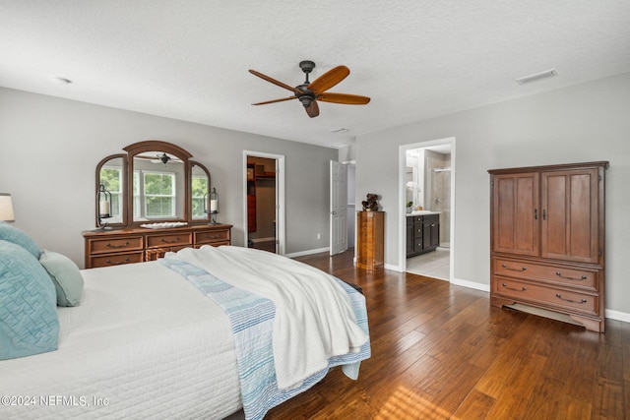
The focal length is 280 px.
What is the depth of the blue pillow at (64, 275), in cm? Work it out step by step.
Endpoints: (52, 251), (75, 306)
Real size ≈ 32.4 cm
Size in the image = √((75 − 52)² + (306 − 251)²) = 60 px
Distance from the camera = focal length × real size ÷ size in the image = 280 × 32.4 ÷ 60 = 151.2 cm
